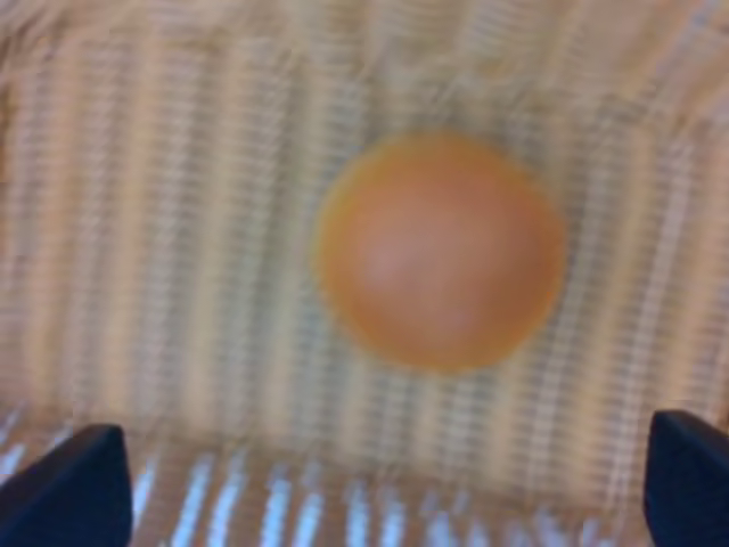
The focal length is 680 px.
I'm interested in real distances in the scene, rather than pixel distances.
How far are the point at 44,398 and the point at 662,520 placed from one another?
17.2 cm

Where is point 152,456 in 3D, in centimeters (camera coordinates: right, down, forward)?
(-6.2, 5.2, 20.5)

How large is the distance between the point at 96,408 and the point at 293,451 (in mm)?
61

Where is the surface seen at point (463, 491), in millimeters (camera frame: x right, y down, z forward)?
(32, 66, 216)

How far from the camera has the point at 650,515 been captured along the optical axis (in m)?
0.118

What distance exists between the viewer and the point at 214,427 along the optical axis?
0.212 metres

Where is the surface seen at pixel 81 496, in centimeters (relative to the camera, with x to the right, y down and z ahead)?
(-4.1, 3.2, 10.2)

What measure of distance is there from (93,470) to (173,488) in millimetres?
97

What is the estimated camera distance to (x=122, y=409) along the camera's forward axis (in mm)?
210

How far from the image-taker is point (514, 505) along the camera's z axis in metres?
0.216

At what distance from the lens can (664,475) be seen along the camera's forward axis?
0.367ft

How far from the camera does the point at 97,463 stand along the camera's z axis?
0.349 feet

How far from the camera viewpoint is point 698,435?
104 millimetres

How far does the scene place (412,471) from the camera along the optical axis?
0.216 meters

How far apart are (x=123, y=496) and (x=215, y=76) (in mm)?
128

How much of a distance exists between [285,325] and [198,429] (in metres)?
0.042

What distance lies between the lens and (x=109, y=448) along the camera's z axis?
0.111m
